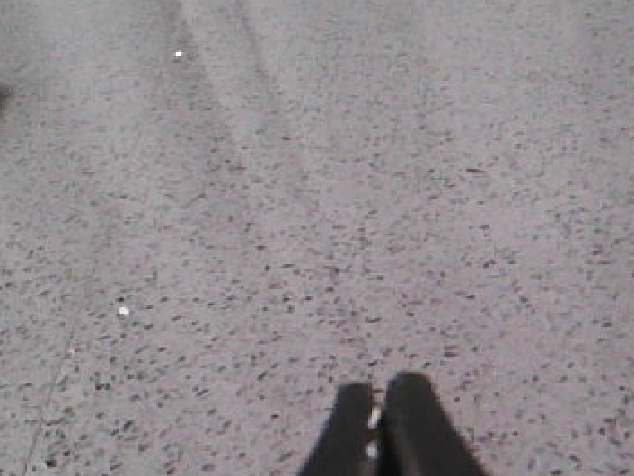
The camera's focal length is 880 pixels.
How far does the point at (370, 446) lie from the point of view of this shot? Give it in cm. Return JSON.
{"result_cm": 9.4}

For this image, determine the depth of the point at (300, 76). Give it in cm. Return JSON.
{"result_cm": 38.1}

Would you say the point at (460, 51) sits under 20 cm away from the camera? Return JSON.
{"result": false}

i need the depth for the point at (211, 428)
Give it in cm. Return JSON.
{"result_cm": 21.2}

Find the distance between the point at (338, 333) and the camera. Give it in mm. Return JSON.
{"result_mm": 232}

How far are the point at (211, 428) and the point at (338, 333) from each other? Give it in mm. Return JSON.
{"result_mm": 41}

